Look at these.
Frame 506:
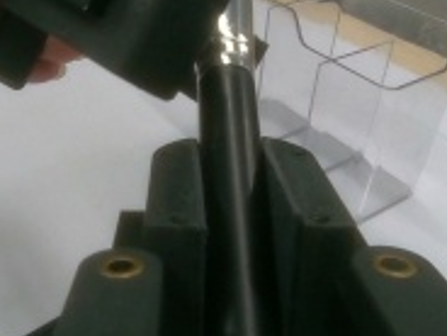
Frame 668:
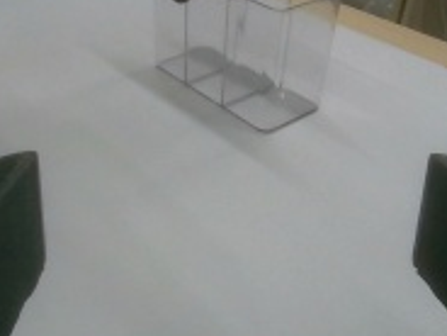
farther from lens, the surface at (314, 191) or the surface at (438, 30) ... surface at (438, 30)
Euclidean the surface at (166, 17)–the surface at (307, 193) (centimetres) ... 17.0
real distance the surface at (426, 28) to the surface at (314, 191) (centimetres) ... 163.1
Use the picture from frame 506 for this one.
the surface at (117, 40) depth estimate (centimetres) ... 9.3
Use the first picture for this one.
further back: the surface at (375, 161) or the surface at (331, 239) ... surface at (375, 161)
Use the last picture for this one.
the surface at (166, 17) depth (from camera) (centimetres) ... 38.5
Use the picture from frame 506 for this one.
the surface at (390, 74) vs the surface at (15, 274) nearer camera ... surface at (15, 274)
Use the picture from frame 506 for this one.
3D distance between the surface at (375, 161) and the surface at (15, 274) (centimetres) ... 18.8
